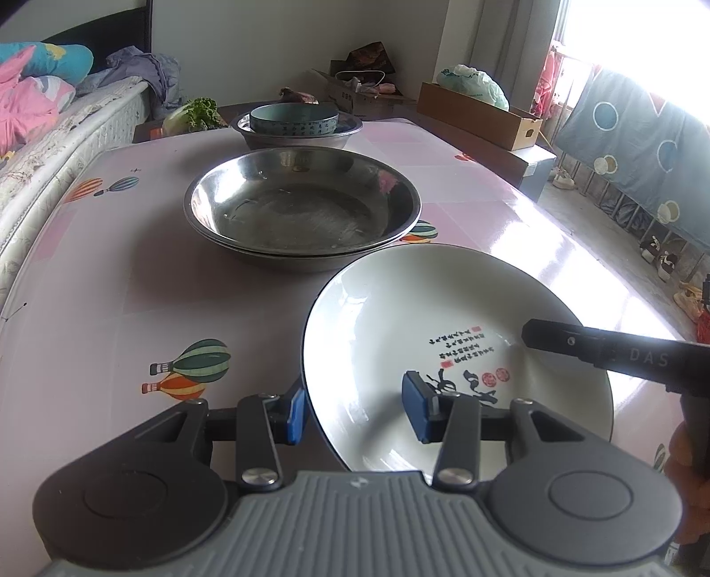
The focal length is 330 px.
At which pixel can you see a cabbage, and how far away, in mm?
(195, 113), 511 mm

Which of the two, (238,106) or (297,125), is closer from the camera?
(297,125)

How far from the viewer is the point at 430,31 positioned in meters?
1.185

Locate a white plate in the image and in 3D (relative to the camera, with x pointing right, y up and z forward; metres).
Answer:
(422, 319), at (0.040, -0.010, 0.203)

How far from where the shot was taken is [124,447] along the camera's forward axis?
59 mm

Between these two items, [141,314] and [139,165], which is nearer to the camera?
[141,314]

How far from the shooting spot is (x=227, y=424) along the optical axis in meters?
0.086

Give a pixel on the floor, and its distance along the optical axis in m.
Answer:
(599,231), 1.606 m

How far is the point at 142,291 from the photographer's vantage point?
0.206 meters

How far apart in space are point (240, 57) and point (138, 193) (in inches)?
65.21

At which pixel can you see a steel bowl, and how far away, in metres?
[266, 137], 0.331 metres

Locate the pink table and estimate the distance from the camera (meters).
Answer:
[111,288], 0.203 meters

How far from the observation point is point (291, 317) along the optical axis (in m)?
0.210

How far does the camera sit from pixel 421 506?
0.168 ft

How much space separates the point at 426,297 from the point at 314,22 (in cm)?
194.1

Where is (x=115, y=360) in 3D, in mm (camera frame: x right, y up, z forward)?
(-151, -36, 164)

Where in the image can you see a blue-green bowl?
(293, 120)

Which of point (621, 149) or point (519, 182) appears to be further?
point (621, 149)

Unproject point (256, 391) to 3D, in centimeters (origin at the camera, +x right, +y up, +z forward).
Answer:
(-5.5, -4.8, 17.0)

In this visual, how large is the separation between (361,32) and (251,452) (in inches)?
83.48

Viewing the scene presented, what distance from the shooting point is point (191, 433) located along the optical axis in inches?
2.82

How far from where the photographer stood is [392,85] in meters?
1.456

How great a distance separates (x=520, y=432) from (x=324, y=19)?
6.776ft
